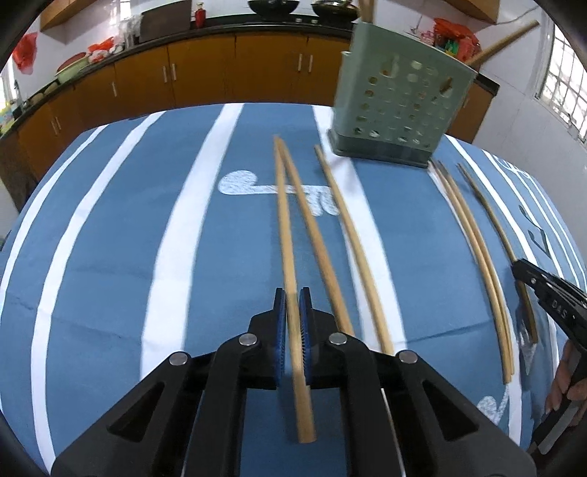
Which sits further from the lens, the spot at pixel x=369, y=373 or the spot at pixel x=137, y=217? Answer: the spot at pixel x=137, y=217
From this vantage point, how far off is the spot at pixel x=224, y=277 (inches)? Answer: ~5.4 inches
What is the true 3D distance from the spot at pixel x=224, y=277 to the spot at pixel x=330, y=331 (inches)? Answer: ~3.2 inches
Tell me how far into the scene the spot at pixel x=360, y=283 sits, measured from the camera. [inches] Answer: ~5.6 inches
